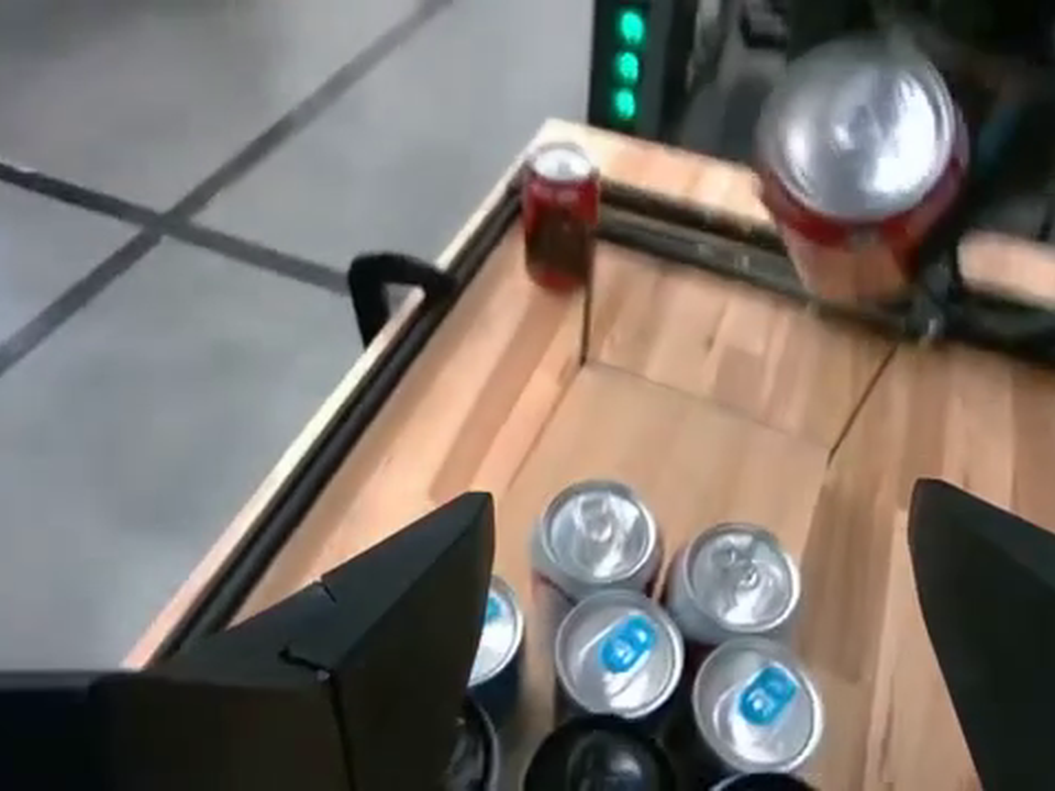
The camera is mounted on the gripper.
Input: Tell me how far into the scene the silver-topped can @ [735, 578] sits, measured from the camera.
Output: Approximately 32.2 centimeters.
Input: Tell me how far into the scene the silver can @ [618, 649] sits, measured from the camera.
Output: Approximately 28.6 centimeters.
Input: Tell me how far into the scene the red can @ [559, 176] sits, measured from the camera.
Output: Approximately 57.4 centimeters.
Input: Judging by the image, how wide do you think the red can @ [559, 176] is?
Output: Approximately 6.4 centimeters.
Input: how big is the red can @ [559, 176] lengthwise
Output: Approximately 13.0 centimeters.
